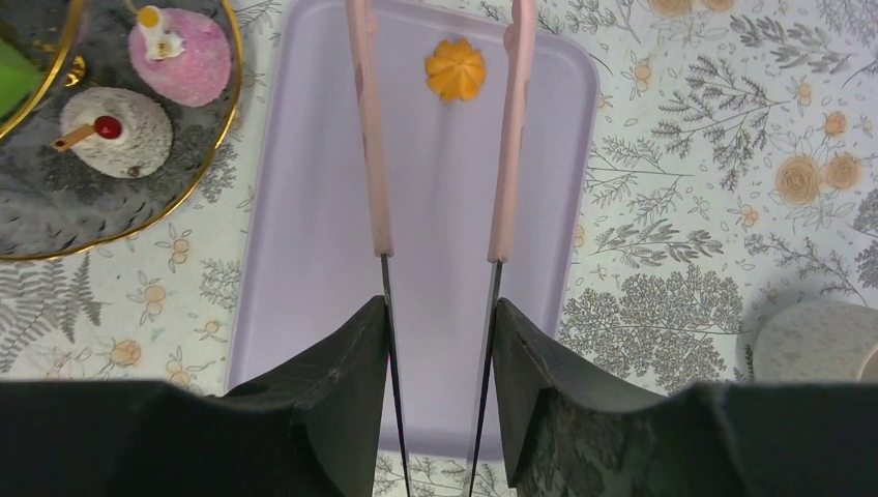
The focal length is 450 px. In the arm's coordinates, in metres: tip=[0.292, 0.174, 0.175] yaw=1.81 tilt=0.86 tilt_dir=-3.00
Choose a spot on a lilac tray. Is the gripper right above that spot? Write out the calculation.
Lilac tray: at (311, 259)
Spot straight below the gripper: (416, 274)
Gap right in the image ≈ -0.072 m
Gap up in the image ≈ 0.011 m
Image right, in the arm's axes = (cos(yaw), sin(yaw)) = (cos(1.81), sin(1.81)) = (-0.237, 0.972)
Image up, in the arm's axes = (-sin(yaw), cos(yaw)) = (-0.972, -0.237)
Move = gap right * image right + gap up * image up = -0.072 * (-0.237, 0.972) + 0.011 * (-0.972, -0.237) = (0.006, -0.073) m
Goal = tip + move = (0.292, 0.174) + (0.006, -0.073) = (0.298, 0.101) m
Distance to move = sqrt(0.006^2 + (-0.073)^2) = 0.073 m
Lined up (within 0.02 m)? 0.073 >= 0.02, so no
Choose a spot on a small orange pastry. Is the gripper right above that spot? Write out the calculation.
Small orange pastry: at (456, 69)
Spot straight below the gripper: (416, 274)
Gap right in the image ≈ 0.027 m
Gap up in the image ≈ 0.140 m
Image right, in the arm's axes = (cos(yaw), sin(yaw)) = (cos(1.81), sin(1.81)) = (-0.237, 0.972)
Image up, in the arm's axes = (-sin(yaw), cos(yaw)) = (-0.972, -0.237)
Move = gap right * image right + gap up * image up = 0.027 * (-0.237, 0.972) + 0.140 * (-0.972, -0.237) = (-0.142, -0.007) m
Goal = tip + move = (0.292, 0.174) + (-0.142, -0.007) = (0.150, 0.167) m
Distance to move = sqrt((-0.142)^2 + (-0.007)^2) = 0.142 m
Lined up (within 0.02 m)? 0.142 >= 0.02, so no
